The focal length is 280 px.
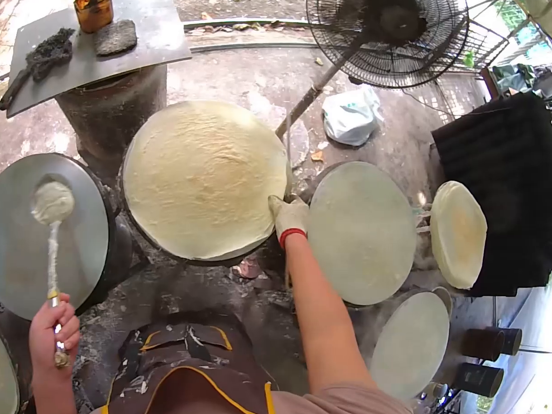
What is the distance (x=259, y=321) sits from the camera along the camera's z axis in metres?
1.421

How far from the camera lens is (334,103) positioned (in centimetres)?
177.9

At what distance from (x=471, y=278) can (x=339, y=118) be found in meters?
1.264

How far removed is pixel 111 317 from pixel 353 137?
1.759m

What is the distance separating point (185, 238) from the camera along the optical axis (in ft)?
1.864

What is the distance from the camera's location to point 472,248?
859 mm

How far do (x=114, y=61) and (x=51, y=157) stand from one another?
0.267 metres

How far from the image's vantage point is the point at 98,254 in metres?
0.484

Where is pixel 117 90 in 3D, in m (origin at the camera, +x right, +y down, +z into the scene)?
(-0.365, -0.276, 0.533)

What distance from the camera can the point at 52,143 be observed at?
114.5cm

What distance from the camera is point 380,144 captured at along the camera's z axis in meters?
1.931

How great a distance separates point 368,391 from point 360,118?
1775 mm

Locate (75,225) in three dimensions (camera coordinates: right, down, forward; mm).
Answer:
(-413, 37, 468)

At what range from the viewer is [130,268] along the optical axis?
3.002ft

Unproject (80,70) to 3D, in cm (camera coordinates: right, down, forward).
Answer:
(-43.6, -31.8, 45.9)

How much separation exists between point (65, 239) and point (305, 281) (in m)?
0.488

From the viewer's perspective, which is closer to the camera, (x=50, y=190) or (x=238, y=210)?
(x=50, y=190)

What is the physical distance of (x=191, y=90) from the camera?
1.504 m

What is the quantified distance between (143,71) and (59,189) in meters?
0.340
